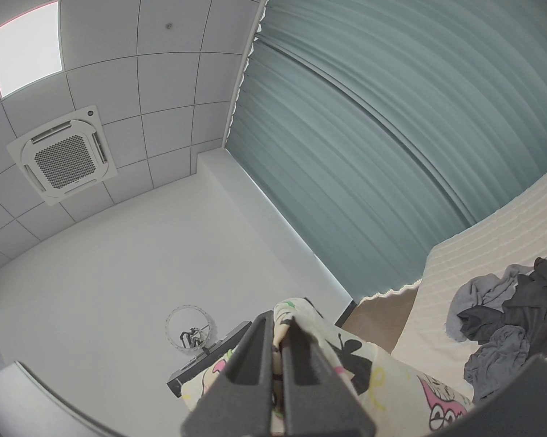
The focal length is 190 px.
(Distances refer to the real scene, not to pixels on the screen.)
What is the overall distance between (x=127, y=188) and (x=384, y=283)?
3306 millimetres

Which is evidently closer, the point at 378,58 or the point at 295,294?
the point at 378,58

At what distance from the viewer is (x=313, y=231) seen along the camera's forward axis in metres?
2.19

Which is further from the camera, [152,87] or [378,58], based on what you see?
[152,87]

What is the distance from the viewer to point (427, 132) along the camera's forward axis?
0.96 m

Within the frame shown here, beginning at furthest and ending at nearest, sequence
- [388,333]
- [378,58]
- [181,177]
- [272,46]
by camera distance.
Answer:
[181,177] > [272,46] > [388,333] > [378,58]

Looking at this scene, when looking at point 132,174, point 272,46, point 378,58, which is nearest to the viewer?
point 378,58

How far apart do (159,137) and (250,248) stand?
1797mm

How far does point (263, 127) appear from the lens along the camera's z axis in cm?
204.2

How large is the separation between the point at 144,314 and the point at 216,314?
31.51 inches

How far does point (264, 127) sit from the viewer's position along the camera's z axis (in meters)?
2.03

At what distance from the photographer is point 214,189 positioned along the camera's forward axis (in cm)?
255.7

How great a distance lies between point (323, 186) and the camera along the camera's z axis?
1.81 meters

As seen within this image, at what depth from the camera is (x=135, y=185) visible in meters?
2.15

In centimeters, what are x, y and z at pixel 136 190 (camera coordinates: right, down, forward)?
(-189.7, -38.4, 221.7)

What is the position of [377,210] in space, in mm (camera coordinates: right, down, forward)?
(899, -63, 1507)

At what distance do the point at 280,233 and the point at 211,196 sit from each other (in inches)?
46.51

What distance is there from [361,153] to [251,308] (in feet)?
6.56

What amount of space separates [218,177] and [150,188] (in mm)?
1037

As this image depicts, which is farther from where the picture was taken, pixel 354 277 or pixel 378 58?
pixel 354 277

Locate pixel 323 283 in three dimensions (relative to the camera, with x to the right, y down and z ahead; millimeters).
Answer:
(607, 790, 2182)

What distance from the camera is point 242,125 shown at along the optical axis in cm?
228.7

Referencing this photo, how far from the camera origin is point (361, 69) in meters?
1.06
